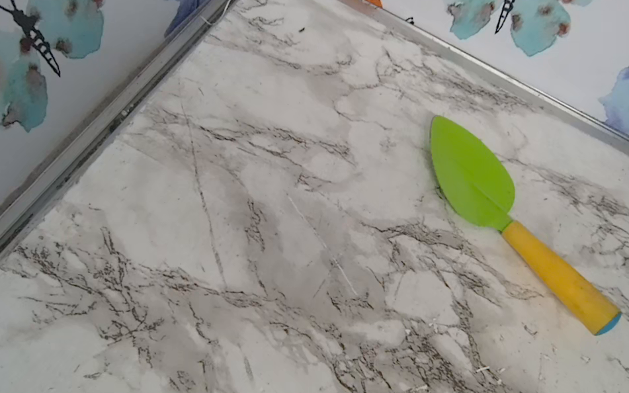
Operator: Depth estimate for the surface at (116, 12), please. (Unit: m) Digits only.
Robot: 0.398
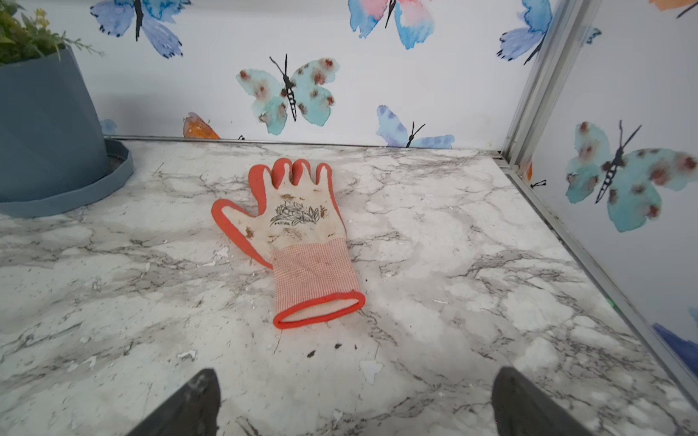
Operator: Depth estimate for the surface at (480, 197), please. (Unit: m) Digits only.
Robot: 0.369
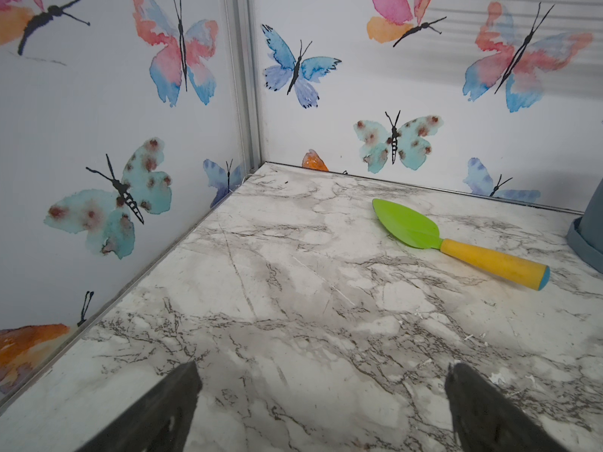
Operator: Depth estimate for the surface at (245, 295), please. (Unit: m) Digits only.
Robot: 0.259
